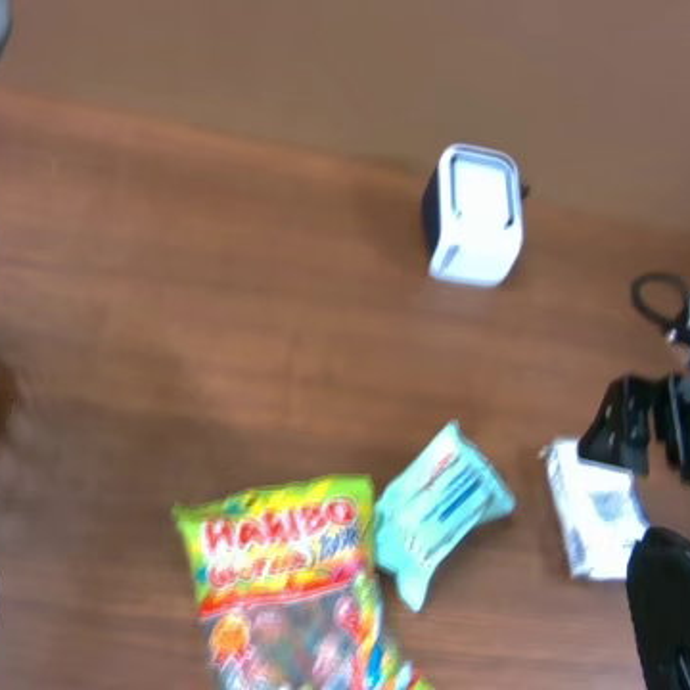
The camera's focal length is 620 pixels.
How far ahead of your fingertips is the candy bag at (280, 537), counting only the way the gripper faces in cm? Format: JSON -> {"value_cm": 24.4}
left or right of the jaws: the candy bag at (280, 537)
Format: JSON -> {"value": "left"}
